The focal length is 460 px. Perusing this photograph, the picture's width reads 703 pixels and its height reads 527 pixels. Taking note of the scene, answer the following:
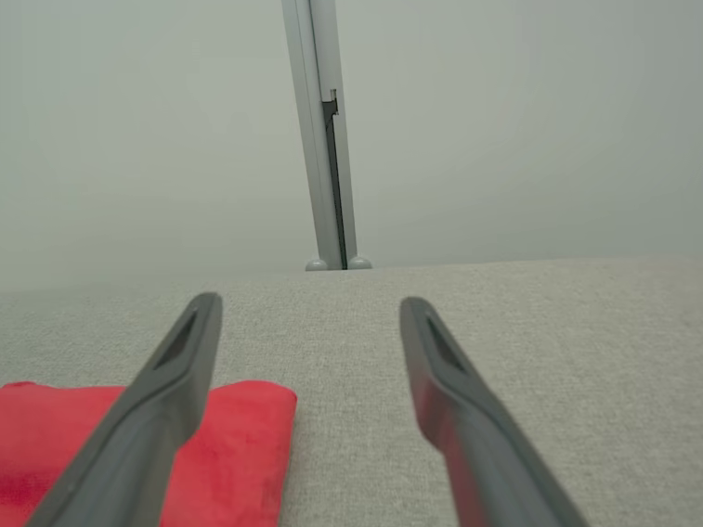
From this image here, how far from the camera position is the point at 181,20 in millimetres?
595

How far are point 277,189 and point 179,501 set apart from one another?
562 millimetres

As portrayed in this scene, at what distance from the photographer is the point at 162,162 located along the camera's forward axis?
26.83 inches

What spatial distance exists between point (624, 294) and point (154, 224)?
0.657m

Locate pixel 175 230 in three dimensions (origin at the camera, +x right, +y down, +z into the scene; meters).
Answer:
(-0.292, -0.055, 0.728)

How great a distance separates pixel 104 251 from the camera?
2.490 feet

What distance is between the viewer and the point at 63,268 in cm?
78.4

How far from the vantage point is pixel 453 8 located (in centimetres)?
56.9

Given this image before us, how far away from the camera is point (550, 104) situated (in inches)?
23.85

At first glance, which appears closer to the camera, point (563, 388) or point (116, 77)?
point (563, 388)

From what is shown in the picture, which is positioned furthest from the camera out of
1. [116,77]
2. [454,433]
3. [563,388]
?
[116,77]

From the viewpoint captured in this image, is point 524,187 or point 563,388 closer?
point 563,388

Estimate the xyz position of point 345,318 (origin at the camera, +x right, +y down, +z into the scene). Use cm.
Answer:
(-0.5, 4.2, 34.4)

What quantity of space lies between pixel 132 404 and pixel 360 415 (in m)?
0.194

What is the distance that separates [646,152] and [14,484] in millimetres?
733

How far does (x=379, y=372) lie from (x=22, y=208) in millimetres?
760

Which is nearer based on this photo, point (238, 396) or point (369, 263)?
point (238, 396)

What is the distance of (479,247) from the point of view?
2.299 feet

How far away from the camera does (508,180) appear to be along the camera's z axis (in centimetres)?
65.3

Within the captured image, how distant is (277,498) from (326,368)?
0.351ft

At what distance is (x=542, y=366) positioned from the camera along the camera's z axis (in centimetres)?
27.6

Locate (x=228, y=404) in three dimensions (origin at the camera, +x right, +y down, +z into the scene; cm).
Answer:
(-6.1, 7.0, 21.8)

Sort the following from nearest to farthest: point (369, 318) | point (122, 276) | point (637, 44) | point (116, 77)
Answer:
point (369, 318) → point (637, 44) → point (116, 77) → point (122, 276)
